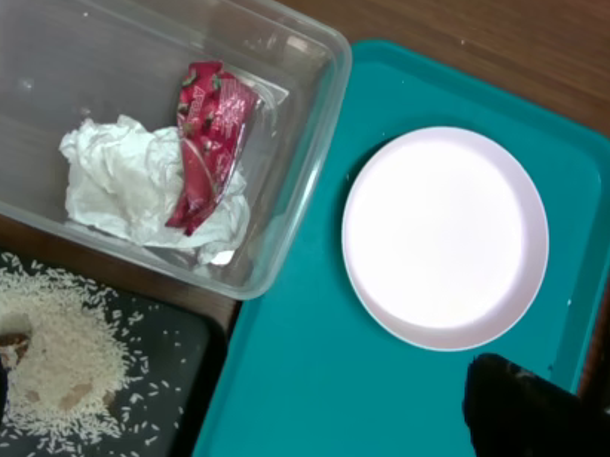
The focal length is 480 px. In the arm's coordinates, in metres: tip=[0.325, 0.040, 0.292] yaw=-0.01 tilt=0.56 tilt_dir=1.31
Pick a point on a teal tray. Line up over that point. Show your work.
Teal tray: pixel (336, 398)
Spot straight below the gripper: (179, 280)
Offset right in the image ~ 0.133 m
Offset up in the image ~ -0.101 m
Image right, in the arm's axes = (cos(yaw), sin(yaw)) = (cos(-0.01), sin(-0.01)) = (1.000, -0.010)
Image up, in the arm's axes = (-sin(yaw), cos(yaw)) = (0.010, 1.000)
Move = offset right * image right + offset up * image up = 0.133 * (1.000, -0.010) + (-0.101) * (0.010, 1.000) = (0.132, -0.102) m
Goal = tip + move = (0.325, 0.040) + (0.132, -0.102) = (0.457, -0.062) m
Distance to move = sqrt(0.132**2 + (-0.102)**2) = 0.167 m
Lined up before moving (within 0.02 m)? 0.167 >= 0.02, so no
